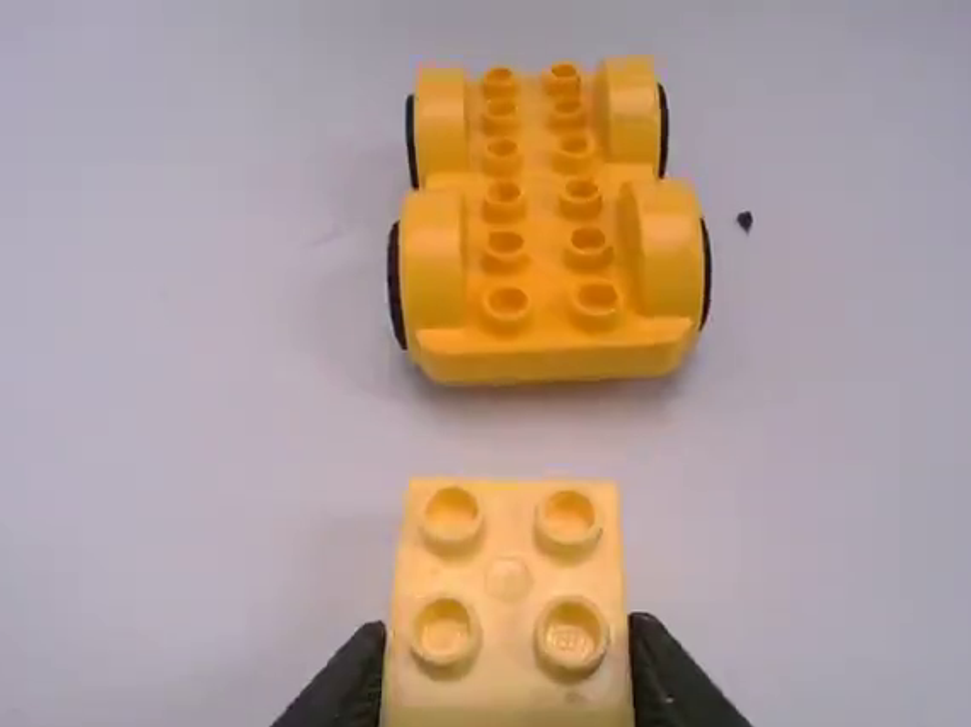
**If paint floods the photo upward from the bottom, does the yellow block at column 552, row 263 stay clear of it longer than the pale-yellow studded block at column 508, row 714? Answer in JSON.**
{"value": "yes"}

**If pixel rows were numbered from the bottom of the photo upward, which of the yellow block at column 552, row 263 or the pale-yellow studded block at column 508, row 714 would sit on a lower-numbered row? Answer in JSON.**
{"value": "the pale-yellow studded block"}

